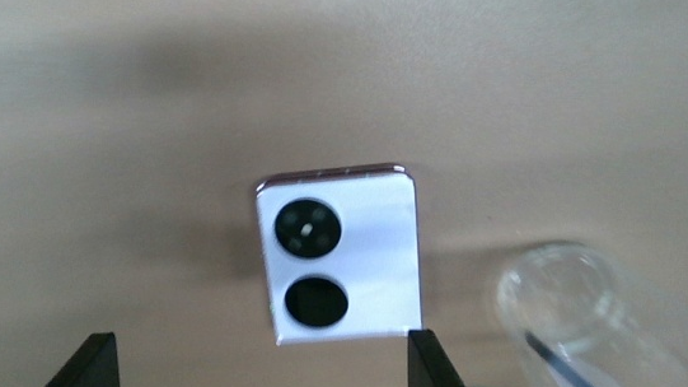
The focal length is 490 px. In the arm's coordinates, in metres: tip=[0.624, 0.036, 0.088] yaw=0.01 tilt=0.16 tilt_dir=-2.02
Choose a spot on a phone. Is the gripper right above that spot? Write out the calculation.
Phone: at (336, 227)
Going straight down, the gripper lands at: (284, 233)
Offset right in the image ≈ 0.026 m
Offset up in the image ≈ 0.004 m
Image right, in the arm's axes = (cos(yaw), sin(yaw)) = (cos(0.01), sin(0.01)) = (1.000, 0.010)
Image up, in the arm's axes = (-sin(yaw), cos(yaw)) = (-0.010, 1.000)
Move = offset right × image right + offset up × image up = 0.026 × (1.000, 0.010) + 0.004 × (-0.010, 1.000) = (0.026, 0.004) m
Target = tip + move = (0.624, 0.036) + (0.026, 0.004) = (0.650, 0.040) m
Distance to move = √(0.026² + 0.004²) = 0.026 m
Lined up (within 0.02 m)? 0.026 ≥ 0.02, so no
